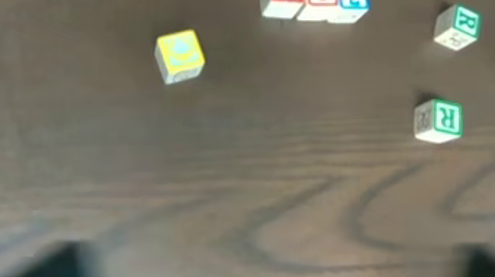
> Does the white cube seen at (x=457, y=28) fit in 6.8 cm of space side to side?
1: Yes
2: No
1
